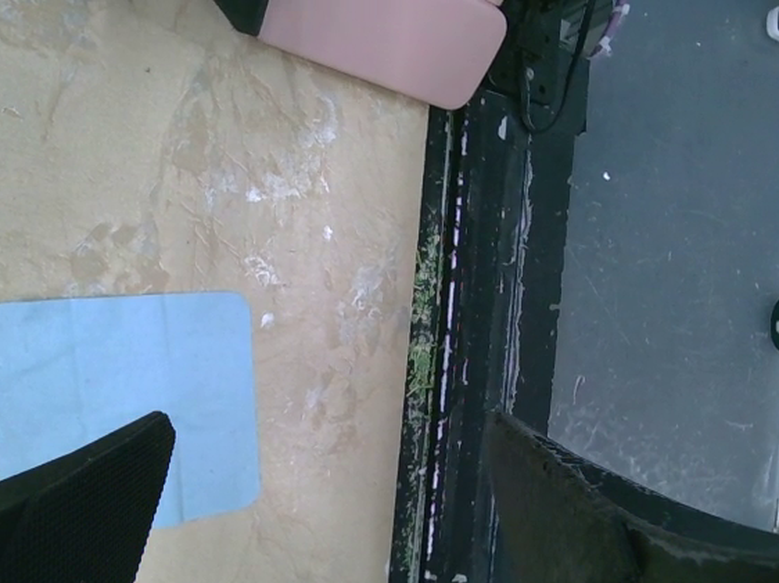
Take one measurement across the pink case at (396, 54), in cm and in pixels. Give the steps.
Real size ≈ 13.3 cm
Endpoints: (295, 54), (495, 54)
Size in the image = 495 − 295 = 200 px
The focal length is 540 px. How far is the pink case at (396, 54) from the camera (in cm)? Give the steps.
Distance from the camera = focal length × real size ÷ size in the image = 540 × 13.3 ÷ 200 = 35.9 cm
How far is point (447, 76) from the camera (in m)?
0.358
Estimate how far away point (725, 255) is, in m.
0.560
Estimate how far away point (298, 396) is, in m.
0.351
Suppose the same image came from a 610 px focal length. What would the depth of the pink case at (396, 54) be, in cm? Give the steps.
Distance from the camera = focal length × real size ÷ size in the image = 610 × 13.3 ÷ 200 = 40.6 cm
